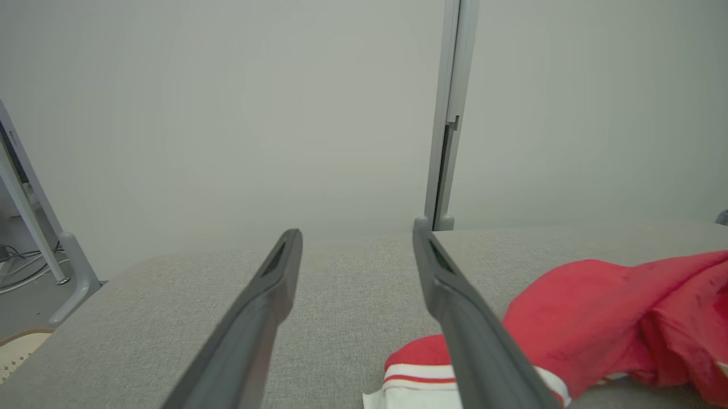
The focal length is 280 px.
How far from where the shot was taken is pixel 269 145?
2.171ft

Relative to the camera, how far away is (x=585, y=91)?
65.6cm

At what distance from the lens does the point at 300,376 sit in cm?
22.4

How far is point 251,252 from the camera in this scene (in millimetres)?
410

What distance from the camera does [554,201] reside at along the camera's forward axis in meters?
0.794

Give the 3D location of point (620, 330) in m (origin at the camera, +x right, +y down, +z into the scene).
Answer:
(0.180, 0.080, 0.188)

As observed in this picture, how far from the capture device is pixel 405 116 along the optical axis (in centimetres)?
65.8

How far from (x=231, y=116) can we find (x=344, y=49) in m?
0.289

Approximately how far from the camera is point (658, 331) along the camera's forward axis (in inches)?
7.05

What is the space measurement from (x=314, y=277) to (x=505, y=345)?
0.298m

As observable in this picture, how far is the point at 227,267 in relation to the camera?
1.226 ft

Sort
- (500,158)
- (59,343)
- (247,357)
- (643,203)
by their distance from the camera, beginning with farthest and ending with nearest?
(643,203) > (500,158) > (59,343) > (247,357)

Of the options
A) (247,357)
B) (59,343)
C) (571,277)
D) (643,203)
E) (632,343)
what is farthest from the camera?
(643,203)

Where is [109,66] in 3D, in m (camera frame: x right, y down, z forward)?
(-0.532, -0.318, 0.555)

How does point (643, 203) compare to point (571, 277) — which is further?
point (643, 203)

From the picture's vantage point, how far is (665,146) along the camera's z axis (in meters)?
0.735

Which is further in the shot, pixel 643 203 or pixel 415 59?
pixel 643 203

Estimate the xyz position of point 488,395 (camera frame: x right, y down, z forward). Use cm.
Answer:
(2.4, 3.5, 5.3)

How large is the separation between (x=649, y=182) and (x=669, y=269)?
0.833 meters

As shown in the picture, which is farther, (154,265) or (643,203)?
(643,203)

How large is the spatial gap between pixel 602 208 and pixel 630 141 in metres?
0.202

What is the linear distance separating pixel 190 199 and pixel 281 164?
0.254 m

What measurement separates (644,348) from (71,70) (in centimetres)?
98.0
